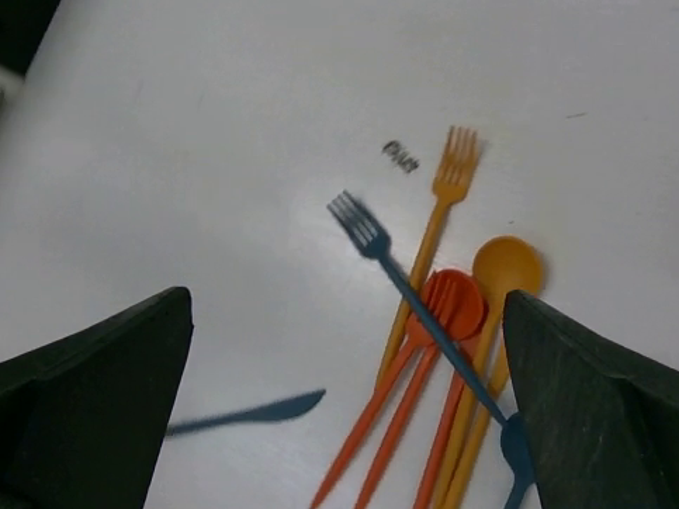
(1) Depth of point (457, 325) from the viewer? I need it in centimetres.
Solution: It's about 33.6 centimetres away.
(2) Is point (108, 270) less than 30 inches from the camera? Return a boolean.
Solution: True
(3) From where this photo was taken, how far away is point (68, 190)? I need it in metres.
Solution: I'd say 0.479 metres.
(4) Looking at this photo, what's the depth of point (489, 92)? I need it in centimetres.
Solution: I'd say 35.3 centimetres.
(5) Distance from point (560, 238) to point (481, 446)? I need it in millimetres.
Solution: I'd say 133 millimetres.
